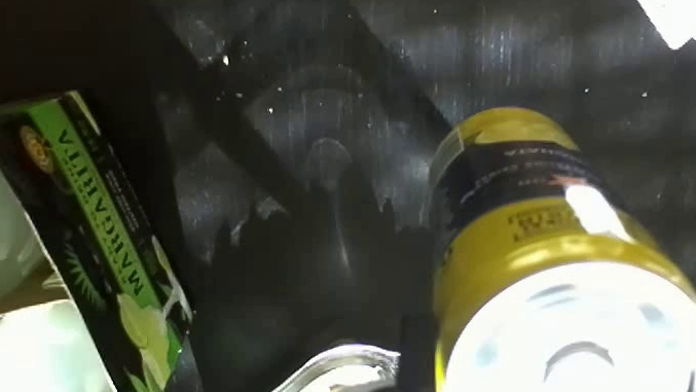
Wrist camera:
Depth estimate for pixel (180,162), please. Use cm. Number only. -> 34.9
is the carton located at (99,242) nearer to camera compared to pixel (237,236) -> Yes
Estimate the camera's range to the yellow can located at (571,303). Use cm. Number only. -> 13.5
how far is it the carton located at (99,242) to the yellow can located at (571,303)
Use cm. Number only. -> 19.6
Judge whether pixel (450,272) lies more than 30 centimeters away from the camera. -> No
